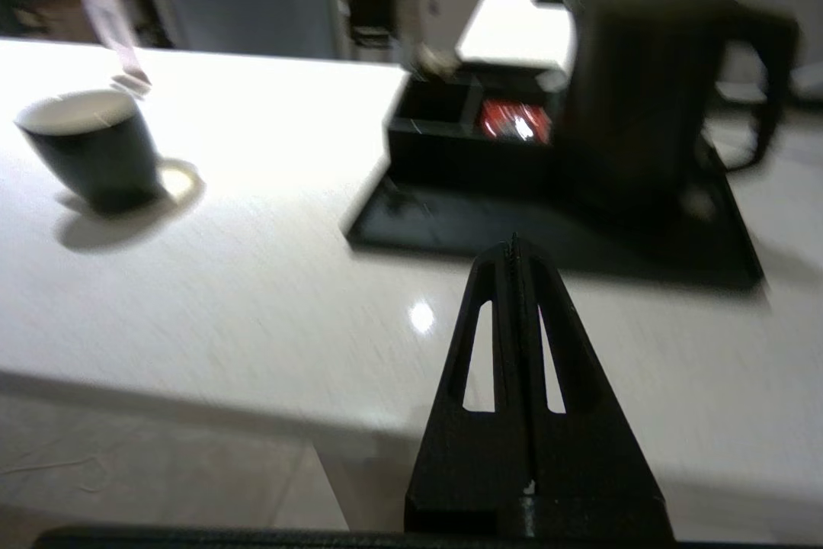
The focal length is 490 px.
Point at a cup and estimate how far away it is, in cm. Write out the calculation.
Position in the image: (91, 149)
Edge pixels: (68, 92), (115, 213)
Size in the image = sqrt((115 - 68)**2 + (213 - 92)**2) = 130 px
Real size ~ 11.1 cm
Distance from the camera = focal length * real size / size in the image = 490 * 11.1 / 130 = 41.8 cm
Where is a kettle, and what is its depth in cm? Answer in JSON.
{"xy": [645, 98], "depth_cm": 36.6}
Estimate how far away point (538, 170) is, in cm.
46.8
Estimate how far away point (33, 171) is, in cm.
49.3
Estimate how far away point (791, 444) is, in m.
0.304
